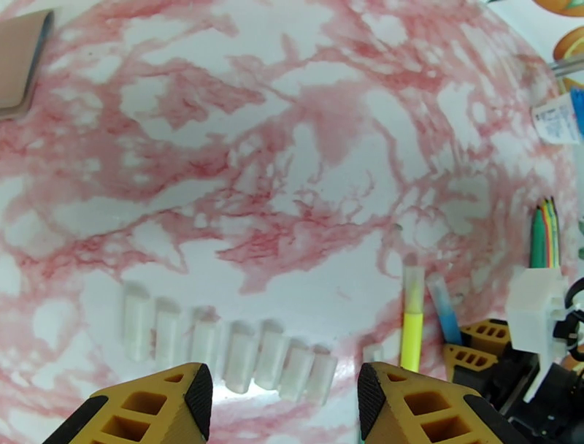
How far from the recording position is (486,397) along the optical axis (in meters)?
0.176

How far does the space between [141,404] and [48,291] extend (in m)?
0.119

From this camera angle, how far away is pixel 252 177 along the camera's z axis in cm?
18.0

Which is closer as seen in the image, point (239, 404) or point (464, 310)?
point (239, 404)

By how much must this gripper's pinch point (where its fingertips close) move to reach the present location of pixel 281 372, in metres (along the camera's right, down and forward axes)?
(-0.005, 0.047, 0.095)

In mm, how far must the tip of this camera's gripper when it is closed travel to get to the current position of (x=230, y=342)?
94

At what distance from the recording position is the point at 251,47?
17.8 centimetres

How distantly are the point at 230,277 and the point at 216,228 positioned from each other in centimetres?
2.9

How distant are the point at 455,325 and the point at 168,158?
258 millimetres

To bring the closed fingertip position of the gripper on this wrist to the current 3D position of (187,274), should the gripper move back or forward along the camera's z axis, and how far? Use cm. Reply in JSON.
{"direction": "forward", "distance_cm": 7.6}

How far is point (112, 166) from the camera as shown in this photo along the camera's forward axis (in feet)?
0.494

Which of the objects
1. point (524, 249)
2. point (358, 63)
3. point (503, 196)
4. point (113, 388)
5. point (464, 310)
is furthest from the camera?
point (524, 249)

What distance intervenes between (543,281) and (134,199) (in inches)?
9.64

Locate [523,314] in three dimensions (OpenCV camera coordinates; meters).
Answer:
(0.137, 0.051, 0.130)

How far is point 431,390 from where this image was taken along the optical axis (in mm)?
67

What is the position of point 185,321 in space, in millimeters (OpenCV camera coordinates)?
(-57, 55, 165)

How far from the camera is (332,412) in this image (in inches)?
7.86

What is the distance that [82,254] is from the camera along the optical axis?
0.144m

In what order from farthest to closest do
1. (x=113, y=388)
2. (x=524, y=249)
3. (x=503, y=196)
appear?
(x=524, y=249)
(x=503, y=196)
(x=113, y=388)

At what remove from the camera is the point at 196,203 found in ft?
0.552

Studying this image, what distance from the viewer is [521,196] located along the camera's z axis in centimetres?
29.6

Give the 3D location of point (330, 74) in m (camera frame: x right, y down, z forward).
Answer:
(0.032, -0.107, 0.199)

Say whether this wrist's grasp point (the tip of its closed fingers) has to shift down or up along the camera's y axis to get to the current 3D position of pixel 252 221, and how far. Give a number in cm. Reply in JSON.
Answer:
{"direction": "up", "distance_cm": 5.1}

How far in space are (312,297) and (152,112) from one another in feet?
0.489

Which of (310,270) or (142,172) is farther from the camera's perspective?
(310,270)

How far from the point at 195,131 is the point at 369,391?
15.6 cm

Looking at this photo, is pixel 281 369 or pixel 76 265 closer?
pixel 76 265
